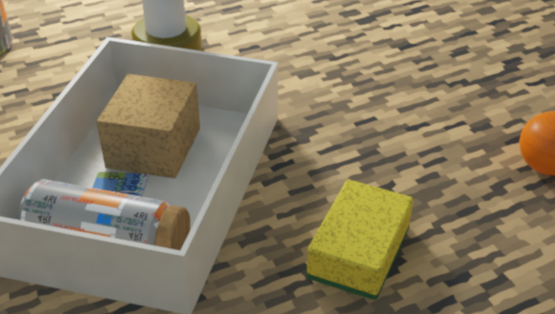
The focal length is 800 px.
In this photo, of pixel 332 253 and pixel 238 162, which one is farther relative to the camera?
pixel 238 162

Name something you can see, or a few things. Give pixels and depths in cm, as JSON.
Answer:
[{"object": "jar", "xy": [105, 213], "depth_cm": 71.6}, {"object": "box", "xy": [149, 126], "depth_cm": 80.7}, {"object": "sponge", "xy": [359, 239], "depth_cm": 72.0}]

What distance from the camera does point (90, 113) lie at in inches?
35.41

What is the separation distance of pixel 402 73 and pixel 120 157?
372 millimetres

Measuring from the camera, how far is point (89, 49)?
3.416 feet

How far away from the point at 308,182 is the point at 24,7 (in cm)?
52.9

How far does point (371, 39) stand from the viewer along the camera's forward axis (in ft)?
3.484

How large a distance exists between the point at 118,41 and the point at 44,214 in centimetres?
26.4

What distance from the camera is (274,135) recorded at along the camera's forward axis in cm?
90.3

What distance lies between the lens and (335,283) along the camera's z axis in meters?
0.725

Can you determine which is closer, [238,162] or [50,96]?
[238,162]

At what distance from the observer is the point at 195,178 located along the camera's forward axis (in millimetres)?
841

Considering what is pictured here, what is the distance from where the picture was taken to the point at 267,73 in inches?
34.95

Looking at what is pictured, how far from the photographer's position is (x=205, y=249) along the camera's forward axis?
71.7 centimetres

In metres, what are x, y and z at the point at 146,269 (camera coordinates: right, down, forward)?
(-0.110, 0.095, 0.680)

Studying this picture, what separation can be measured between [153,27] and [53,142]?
23.1 centimetres

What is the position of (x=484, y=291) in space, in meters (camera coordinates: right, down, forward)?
(0.188, 0.123, 0.723)
